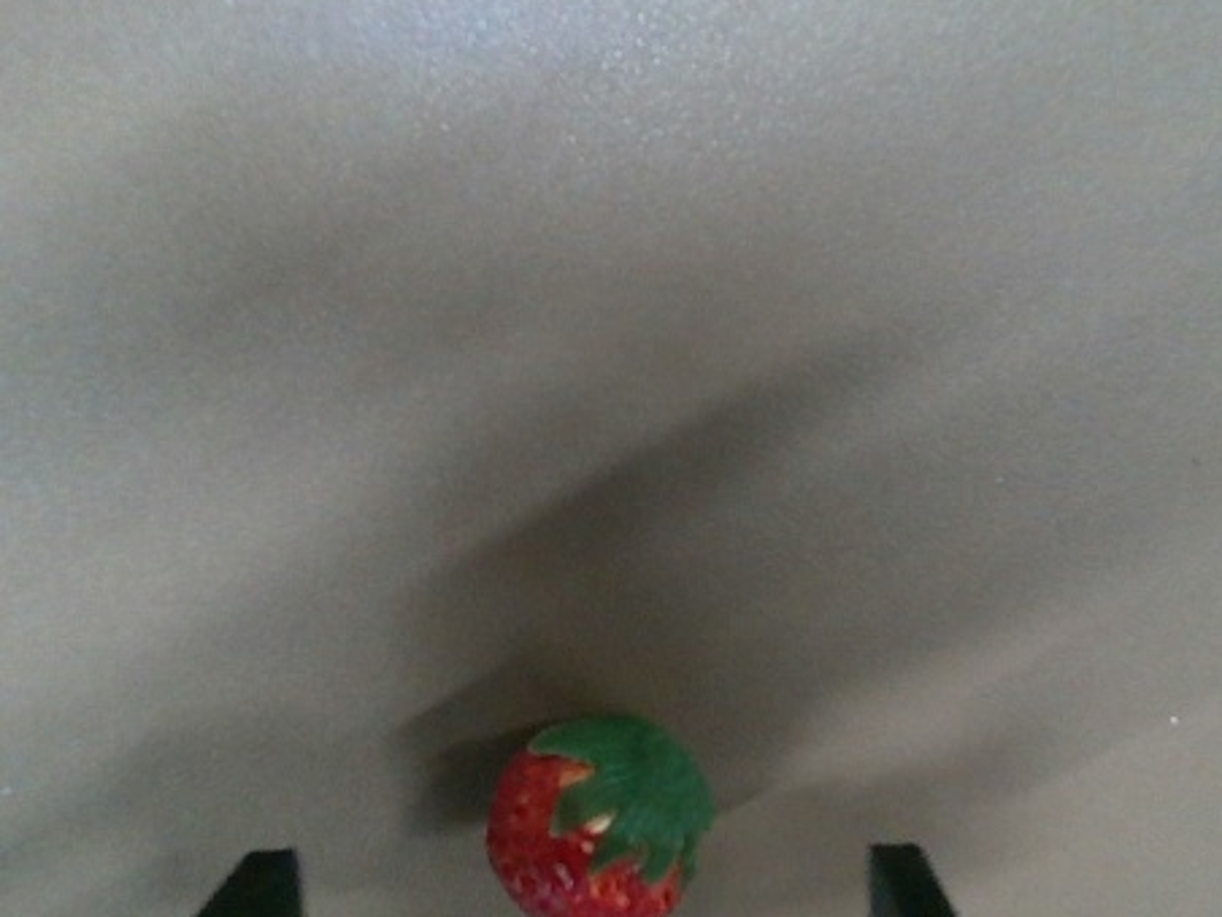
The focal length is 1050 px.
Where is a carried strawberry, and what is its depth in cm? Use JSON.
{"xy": [604, 807], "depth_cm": 14.8}
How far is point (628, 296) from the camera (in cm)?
14.1
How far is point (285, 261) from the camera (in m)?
0.14
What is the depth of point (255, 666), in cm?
15.6
